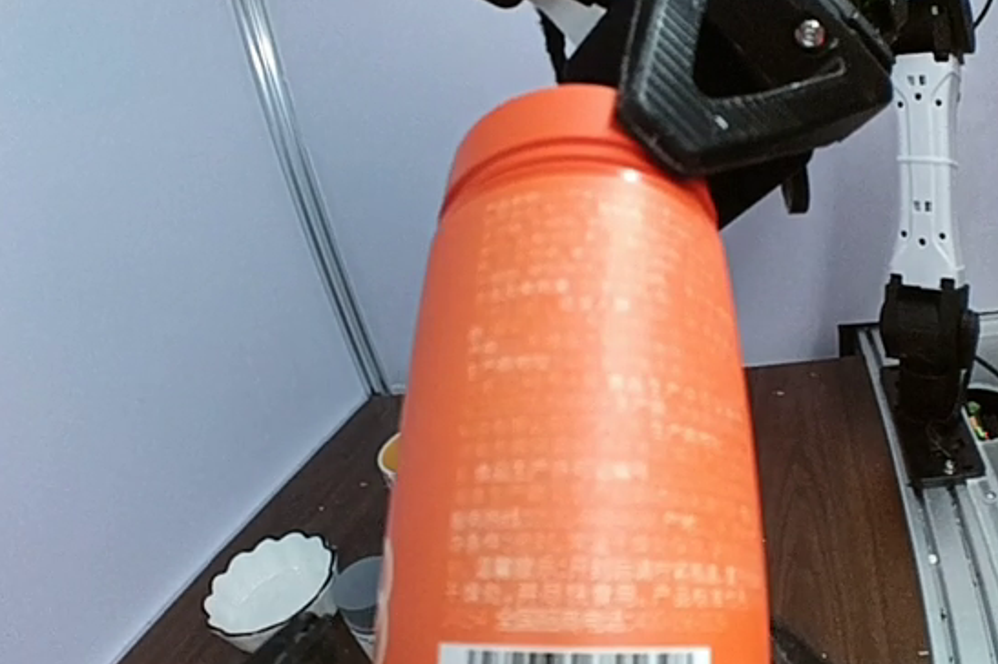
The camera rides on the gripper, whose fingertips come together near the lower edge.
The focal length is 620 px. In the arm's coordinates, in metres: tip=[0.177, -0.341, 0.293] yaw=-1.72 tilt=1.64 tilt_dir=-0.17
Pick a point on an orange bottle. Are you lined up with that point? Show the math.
Orange bottle: pixel (573, 588)
Where the gripper would land if lowered vertically: (537, 652)
Gap right in the picture ≈ 0.014 m
Gap up in the picture ≈ -0.023 m (measured in the arm's xy plane; from this camera angle, the point appears above the landing spot)
Picture right, in the arm's axes = (cos(yaw), sin(yaw)) = (cos(-1.72), sin(-1.72)) = (-0.149, -0.989)
Picture up, in the arm's axes = (-sin(yaw), cos(yaw)) = (0.989, -0.149)
Move = gap right · picture right + gap up · picture up = 0.014 · (-0.149, -0.989) + (-0.023) · (0.989, -0.149) = (-0.025, -0.010) m
New position = tip + move = (0.177, -0.341) + (-0.025, -0.010) = (0.152, -0.351) m
Length of the move = √((-0.025)² + (-0.010)²) = 0.027 m
Lined up (within 0.02 m)? 0.027 ≥ 0.02, so no
